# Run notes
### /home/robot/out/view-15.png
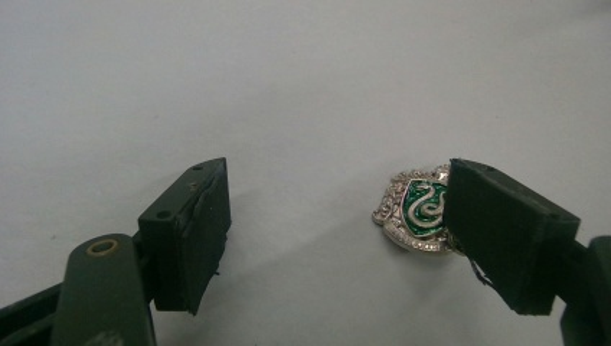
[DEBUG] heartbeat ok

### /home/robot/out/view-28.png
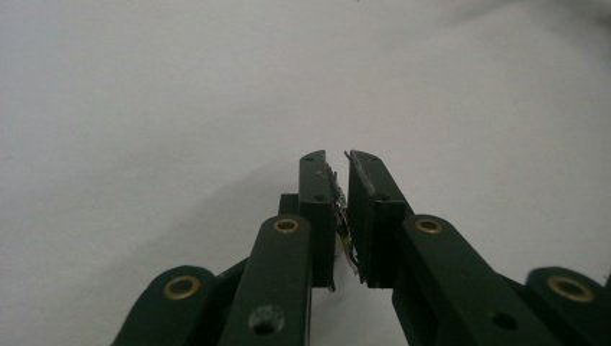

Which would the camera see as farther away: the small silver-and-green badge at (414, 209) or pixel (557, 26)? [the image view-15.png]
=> pixel (557, 26)
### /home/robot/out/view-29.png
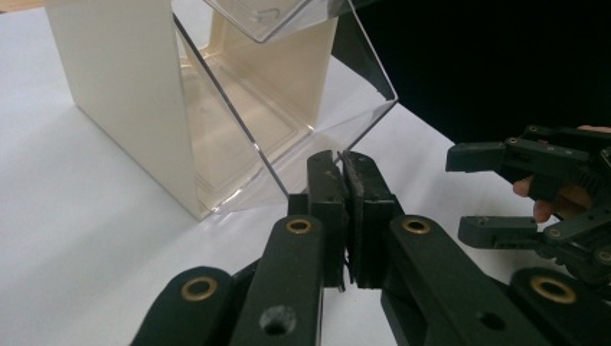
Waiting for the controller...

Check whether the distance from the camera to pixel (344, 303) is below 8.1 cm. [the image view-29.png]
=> nope
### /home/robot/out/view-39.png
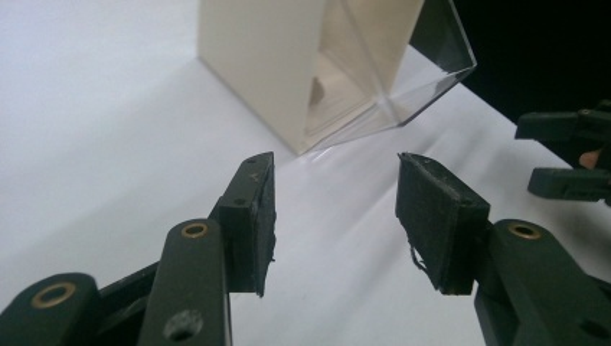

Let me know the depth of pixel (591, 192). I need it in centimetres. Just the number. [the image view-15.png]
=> 14
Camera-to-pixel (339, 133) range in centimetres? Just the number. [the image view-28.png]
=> 16
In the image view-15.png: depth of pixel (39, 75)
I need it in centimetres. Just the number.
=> 13
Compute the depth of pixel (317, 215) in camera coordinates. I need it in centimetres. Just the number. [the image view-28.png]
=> 8
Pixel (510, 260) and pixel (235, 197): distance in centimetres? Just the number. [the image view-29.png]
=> 24
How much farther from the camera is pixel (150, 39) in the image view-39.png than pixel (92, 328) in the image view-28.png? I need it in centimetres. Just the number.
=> 17
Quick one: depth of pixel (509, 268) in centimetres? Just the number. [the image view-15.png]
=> 7
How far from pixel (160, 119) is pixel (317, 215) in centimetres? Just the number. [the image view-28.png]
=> 10
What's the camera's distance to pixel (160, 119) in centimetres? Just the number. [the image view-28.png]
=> 14
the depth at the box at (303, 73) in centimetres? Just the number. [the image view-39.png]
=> 19
